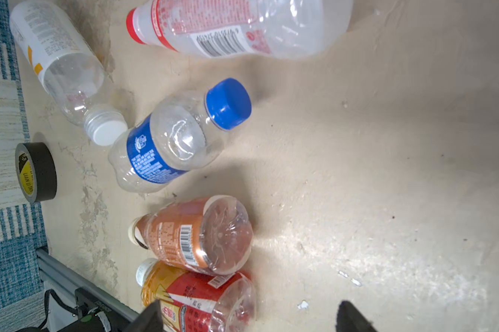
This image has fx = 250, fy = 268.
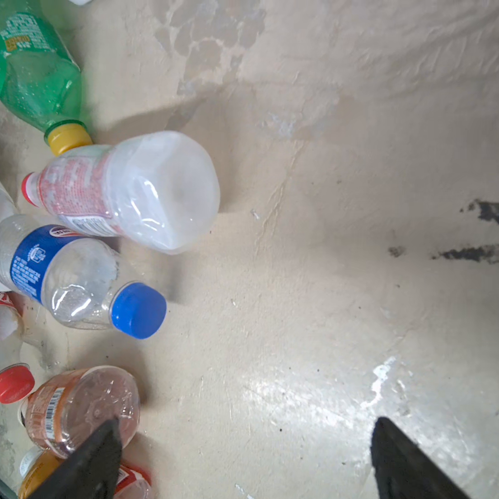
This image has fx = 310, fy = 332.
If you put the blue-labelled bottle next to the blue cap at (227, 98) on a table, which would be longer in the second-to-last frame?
blue-labelled bottle
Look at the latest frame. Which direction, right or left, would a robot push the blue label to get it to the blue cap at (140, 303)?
right
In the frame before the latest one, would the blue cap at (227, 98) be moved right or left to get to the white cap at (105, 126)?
left
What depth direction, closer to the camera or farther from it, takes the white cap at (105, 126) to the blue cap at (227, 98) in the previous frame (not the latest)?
closer
